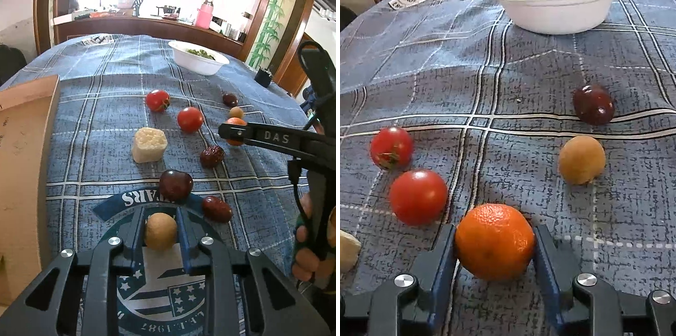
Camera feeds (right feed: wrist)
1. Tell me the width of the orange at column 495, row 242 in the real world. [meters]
Something like 0.034 m.
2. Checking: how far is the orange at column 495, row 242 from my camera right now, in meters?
The depth is 0.101 m.
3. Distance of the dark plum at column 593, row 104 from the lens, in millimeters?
It's roughly 151 mm from the lens.
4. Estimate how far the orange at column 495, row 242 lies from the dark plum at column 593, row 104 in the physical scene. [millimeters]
Around 106 mm, point to point.
